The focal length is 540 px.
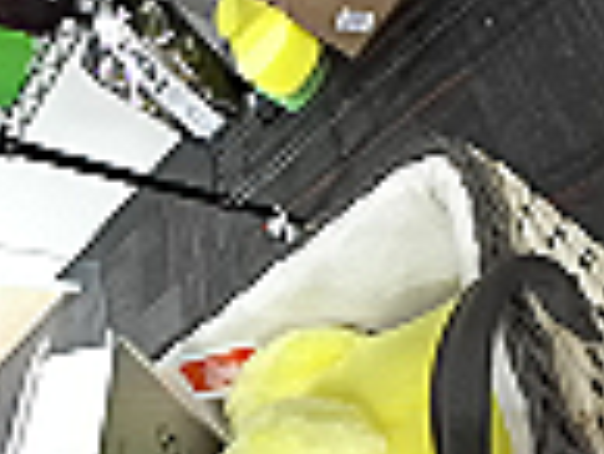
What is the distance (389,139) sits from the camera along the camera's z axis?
1.040 meters

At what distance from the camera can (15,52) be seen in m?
0.738

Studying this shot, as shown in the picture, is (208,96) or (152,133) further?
(152,133)

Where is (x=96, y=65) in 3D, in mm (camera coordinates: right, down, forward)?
(-370, -294, 1062)

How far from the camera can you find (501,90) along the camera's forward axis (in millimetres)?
862

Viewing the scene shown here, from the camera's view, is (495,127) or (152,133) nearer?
(495,127)

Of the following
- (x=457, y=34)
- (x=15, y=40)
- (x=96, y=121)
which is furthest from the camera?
(x=96, y=121)

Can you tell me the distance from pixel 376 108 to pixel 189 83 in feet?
1.161

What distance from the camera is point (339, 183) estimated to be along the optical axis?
1127mm

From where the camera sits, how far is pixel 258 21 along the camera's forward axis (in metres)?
0.816

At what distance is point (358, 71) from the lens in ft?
3.762

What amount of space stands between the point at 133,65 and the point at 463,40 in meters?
0.583

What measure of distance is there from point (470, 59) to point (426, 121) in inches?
5.05

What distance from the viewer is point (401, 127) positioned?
1.022 metres

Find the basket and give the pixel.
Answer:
(594,357)

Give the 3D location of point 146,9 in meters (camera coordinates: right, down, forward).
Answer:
(-0.261, -0.371, 0.986)

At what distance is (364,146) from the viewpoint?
42.97 inches

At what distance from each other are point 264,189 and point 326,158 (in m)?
0.227
